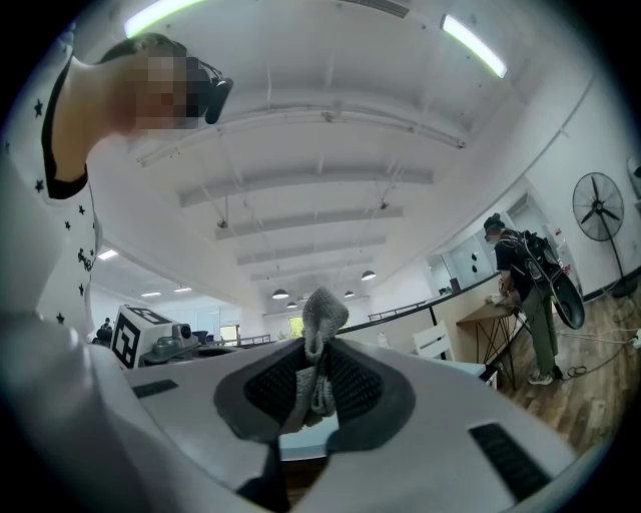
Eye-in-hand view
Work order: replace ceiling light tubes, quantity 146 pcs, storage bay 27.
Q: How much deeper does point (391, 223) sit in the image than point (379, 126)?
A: 3.03 metres
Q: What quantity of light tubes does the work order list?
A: 146 pcs
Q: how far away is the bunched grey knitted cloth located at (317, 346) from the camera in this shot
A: 0.09 metres
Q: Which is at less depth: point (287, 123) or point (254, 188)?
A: Point (287, 123)
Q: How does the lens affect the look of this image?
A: It is a wide fisheye view, with curved lines and dark corners.
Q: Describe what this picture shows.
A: A gripper holds a bunched grey cloth in a large white room, with a person leaning in at the left and another person wearing a backpack-like device standing at the right.
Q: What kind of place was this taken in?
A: It is a large indoor room with white walls, a white ceiling and a wood-look floor.
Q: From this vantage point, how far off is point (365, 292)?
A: 6.43 metres
